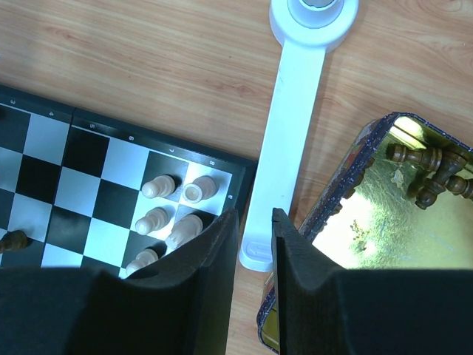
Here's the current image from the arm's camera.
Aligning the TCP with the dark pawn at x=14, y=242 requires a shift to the left.
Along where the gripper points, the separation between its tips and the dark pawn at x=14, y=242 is 3 cm.
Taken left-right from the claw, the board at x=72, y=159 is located 14 cm left.
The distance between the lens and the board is 24 cm.
